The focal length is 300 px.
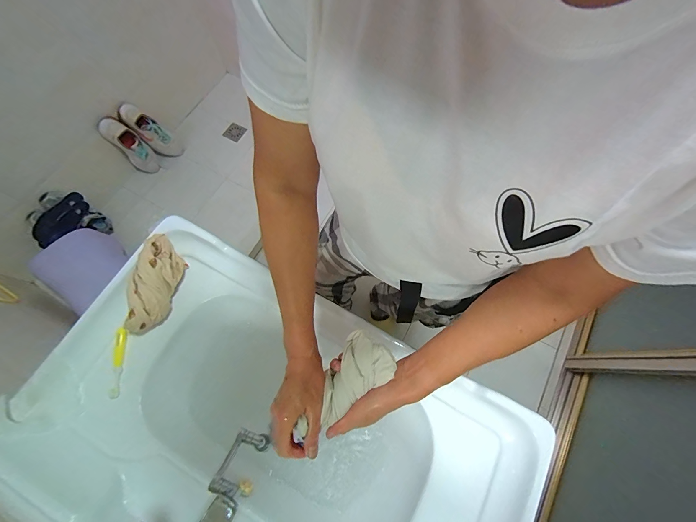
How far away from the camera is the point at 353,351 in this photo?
407mm

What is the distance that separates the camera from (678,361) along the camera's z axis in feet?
2.712

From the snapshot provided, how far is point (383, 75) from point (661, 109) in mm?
139

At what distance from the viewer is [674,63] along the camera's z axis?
0.420 feet

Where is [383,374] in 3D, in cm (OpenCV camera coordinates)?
(4.6, 14.8, 39.2)

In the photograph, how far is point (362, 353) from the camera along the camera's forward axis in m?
0.405

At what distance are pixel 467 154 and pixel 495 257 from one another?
0.087m

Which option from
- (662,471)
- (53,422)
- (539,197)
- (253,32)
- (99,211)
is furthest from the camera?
(99,211)

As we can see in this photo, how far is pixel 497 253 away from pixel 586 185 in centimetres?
7.4

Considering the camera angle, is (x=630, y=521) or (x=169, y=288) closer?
(x=169, y=288)

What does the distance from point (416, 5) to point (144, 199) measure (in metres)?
1.745

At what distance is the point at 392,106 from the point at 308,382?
33.7 centimetres

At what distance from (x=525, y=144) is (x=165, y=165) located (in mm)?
1812

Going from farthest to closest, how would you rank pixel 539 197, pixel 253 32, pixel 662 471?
pixel 662 471 → pixel 253 32 → pixel 539 197

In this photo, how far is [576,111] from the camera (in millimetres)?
153

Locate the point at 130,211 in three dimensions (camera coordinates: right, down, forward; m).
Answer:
(-1.075, -0.245, 1.486)

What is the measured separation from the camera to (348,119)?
217mm

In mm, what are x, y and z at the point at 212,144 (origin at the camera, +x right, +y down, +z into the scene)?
(-772, -663, 1717)

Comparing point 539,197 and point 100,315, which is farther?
point 100,315

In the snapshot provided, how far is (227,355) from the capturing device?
65.5 centimetres

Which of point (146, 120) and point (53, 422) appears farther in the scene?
point (146, 120)

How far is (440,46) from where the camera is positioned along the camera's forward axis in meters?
0.164

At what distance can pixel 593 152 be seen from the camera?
0.160 meters
